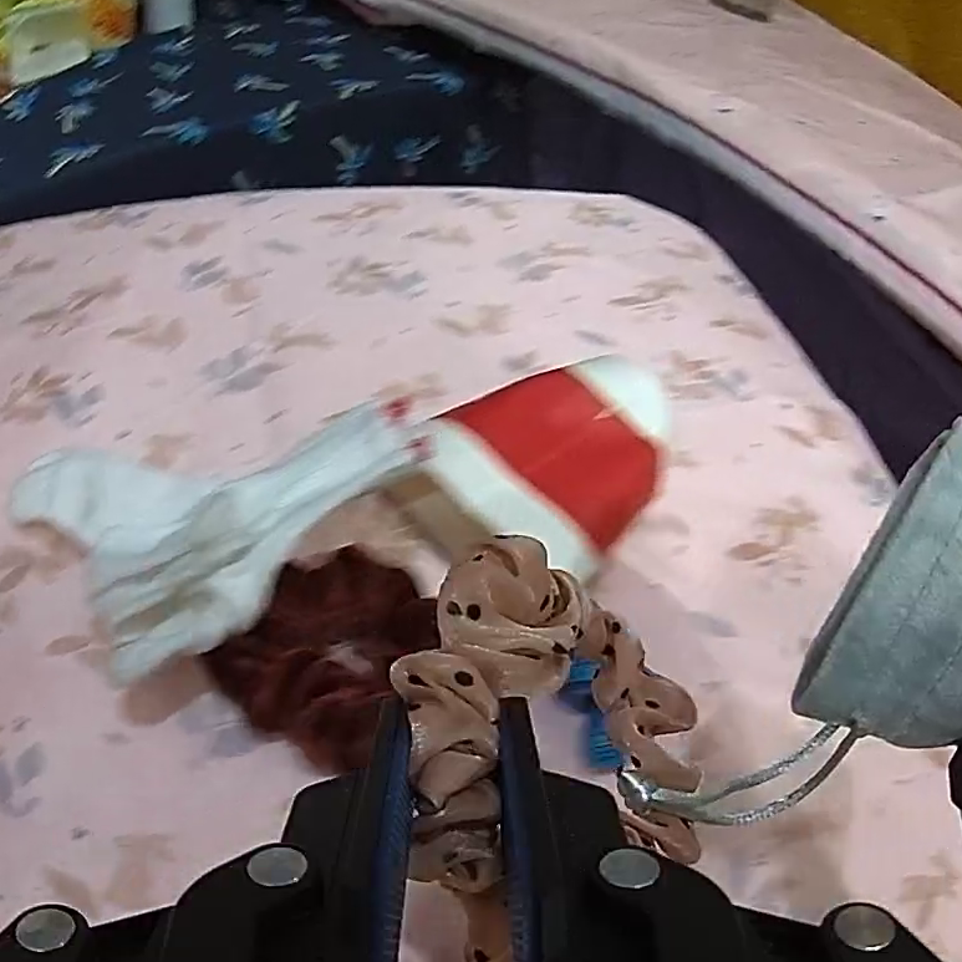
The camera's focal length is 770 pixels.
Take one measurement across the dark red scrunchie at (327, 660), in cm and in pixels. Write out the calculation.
True size ≈ 6.6 cm
Edge pixels: (260, 733), (410, 573)
Size in pixels = √((410 − 260)² + (733 − 573)²) = 219 px
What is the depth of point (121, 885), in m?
0.183
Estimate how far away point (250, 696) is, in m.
0.205
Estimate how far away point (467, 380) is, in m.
0.326
